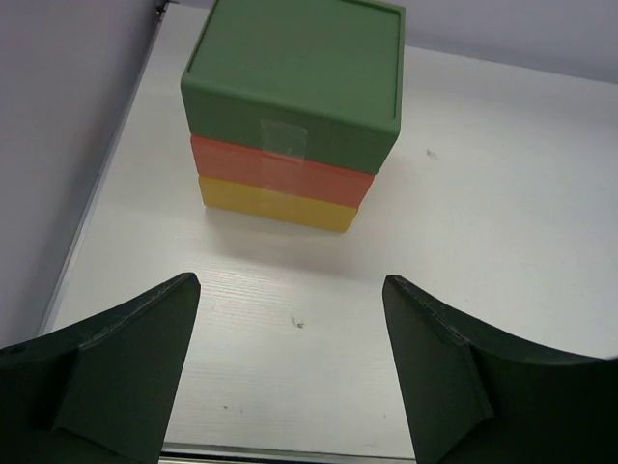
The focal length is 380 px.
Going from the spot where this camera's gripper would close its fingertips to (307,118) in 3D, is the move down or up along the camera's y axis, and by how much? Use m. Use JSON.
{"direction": "up", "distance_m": 0.123}

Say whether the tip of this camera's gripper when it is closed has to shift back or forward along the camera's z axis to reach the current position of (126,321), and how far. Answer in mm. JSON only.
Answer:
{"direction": "back", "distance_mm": 56}

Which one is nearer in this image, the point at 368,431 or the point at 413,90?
the point at 368,431

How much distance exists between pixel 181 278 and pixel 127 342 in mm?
45

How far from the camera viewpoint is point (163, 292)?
0.386ft

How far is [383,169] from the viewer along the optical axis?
0.58 m

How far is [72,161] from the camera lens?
1.622ft

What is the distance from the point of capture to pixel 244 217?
0.51 metres

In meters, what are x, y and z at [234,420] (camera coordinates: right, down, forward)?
(-0.077, 0.197, 0.407)

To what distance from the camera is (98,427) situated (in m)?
0.08

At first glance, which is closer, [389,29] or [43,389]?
[43,389]

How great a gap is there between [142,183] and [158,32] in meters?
0.30

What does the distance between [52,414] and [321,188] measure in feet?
1.23

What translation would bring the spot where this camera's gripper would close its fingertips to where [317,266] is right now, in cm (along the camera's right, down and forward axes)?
(2.1, 2.0, 34.9)

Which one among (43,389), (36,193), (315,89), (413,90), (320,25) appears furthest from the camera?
(413,90)

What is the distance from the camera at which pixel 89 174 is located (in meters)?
0.53

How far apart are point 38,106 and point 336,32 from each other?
0.34 meters

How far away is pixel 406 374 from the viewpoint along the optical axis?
0.12 metres

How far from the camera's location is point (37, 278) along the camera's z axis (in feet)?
1.47

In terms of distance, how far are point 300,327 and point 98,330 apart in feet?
1.27

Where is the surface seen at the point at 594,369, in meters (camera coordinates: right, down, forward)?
(0.033, 0.015, 0.043)

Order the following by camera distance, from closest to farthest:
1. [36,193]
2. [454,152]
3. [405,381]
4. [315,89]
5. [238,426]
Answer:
[405,381] → [315,89] → [238,426] → [36,193] → [454,152]

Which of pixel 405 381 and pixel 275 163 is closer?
pixel 405 381

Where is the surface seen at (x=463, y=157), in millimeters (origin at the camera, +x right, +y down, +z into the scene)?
(259, -132, 613)

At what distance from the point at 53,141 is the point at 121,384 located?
18.77 inches

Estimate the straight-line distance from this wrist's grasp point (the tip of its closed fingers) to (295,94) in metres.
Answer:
0.23

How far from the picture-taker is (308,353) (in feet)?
1.47
